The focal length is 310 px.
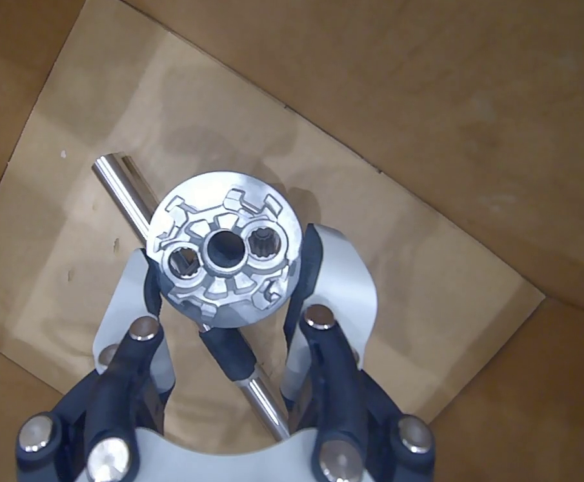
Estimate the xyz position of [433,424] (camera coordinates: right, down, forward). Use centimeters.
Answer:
(8.0, 10.5, 18.9)

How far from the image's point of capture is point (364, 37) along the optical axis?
0.07 metres

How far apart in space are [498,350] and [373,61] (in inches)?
6.82

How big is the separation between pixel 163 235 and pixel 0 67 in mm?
115

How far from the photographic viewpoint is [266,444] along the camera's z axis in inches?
7.28

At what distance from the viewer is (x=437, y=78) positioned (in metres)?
0.07

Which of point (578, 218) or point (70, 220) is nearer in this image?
point (578, 218)

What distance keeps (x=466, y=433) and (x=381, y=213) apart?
120 millimetres

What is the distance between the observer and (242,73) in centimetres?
14.6

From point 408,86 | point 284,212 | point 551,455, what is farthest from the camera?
point 551,455

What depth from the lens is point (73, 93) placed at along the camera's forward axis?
14.5 cm

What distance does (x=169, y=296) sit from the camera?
10.4 centimetres

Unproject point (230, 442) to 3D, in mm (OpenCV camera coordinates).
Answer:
(-37, 122, 184)

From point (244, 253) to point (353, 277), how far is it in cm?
3.5

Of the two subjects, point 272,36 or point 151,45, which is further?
point 151,45

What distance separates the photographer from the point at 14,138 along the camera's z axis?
143 millimetres

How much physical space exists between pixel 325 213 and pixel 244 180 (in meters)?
0.07

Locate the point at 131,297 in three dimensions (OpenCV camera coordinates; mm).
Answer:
(-49, 18, 90)

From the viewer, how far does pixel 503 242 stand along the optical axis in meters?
0.15

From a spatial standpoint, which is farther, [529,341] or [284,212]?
[529,341]

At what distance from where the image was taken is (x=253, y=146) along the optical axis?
157 millimetres

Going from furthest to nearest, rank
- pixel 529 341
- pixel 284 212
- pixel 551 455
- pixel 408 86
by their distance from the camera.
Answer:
pixel 529 341 > pixel 551 455 > pixel 284 212 > pixel 408 86

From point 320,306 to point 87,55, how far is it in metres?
0.17
